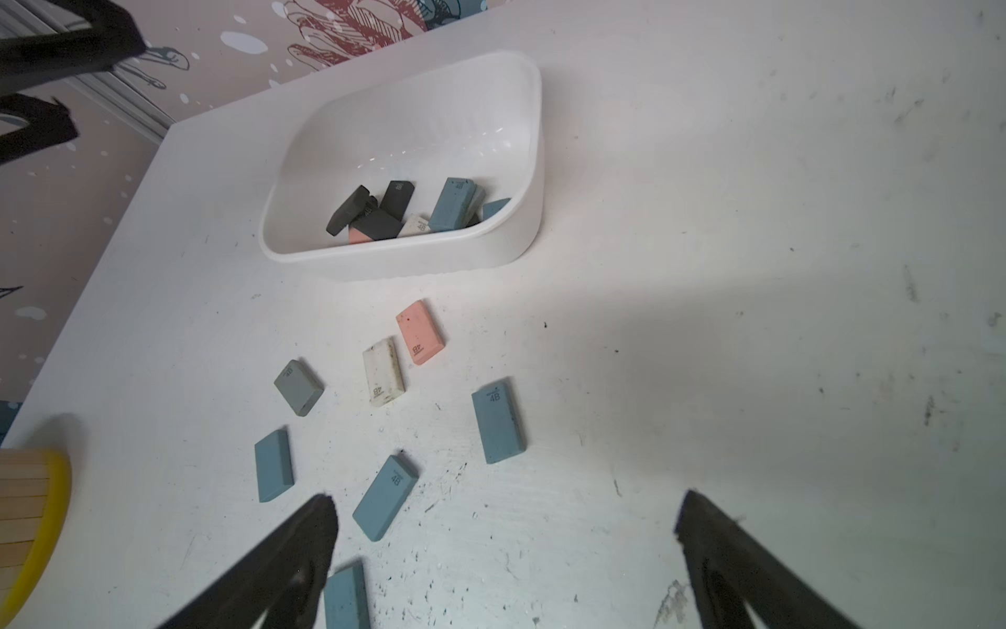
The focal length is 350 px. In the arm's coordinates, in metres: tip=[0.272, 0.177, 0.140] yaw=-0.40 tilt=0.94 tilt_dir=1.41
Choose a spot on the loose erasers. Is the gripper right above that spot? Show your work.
Loose erasers: at (498, 423)
Where the gripper would land: (575, 499)
Gap right in the picture ≈ -0.046 m
Gap up in the picture ≈ 0.041 m
Picture right, in the arm's axes = (cos(yaw), sin(yaw)) = (cos(-0.40), sin(-0.40)) = (0.921, -0.389)
Picture up, in the arm's axes = (-sin(yaw), cos(yaw)) = (0.389, 0.921)
Move = gap right × picture right + gap up × picture up = -0.046 × (0.921, -0.389) + 0.041 × (0.389, 0.921) = (-0.026, 0.056) m
Target = tip + move = (0.272, 0.177) + (-0.026, 0.056) = (0.246, 0.233) m
Distance to move = √((-0.026)² + 0.056²) = 0.062 m
Lined up (within 0.02 m)? 0.062 ≥ 0.02, so no
